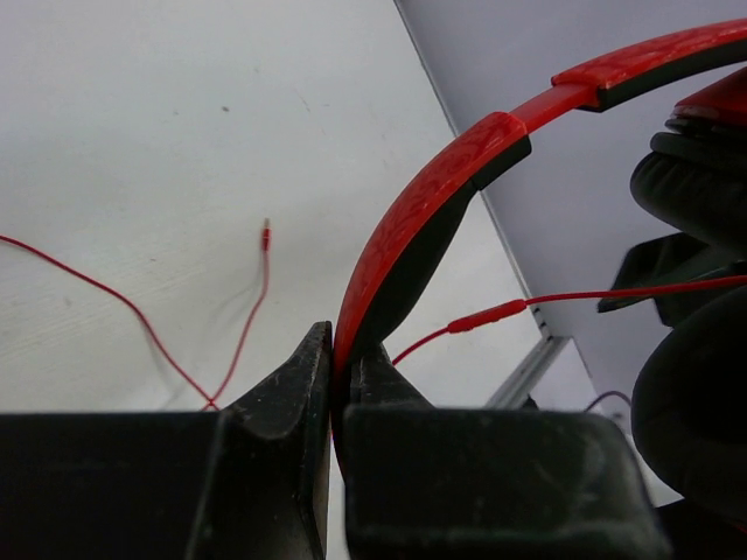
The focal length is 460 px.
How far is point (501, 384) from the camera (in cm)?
69.9
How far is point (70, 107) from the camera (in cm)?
38.6
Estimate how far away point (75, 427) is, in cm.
3.4
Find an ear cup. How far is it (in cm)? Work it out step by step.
Position in the image: (696, 197)
Edges: (686, 232), (704, 141)
Span in pixels = sqrt((704 - 686)**2 + (232 - 141)**2) = 93 px
Actual span ~ 2.3 cm
Distance from the camera = focal length * actual span / span in pixels = 460 * 2.3 / 93 = 11.4 cm
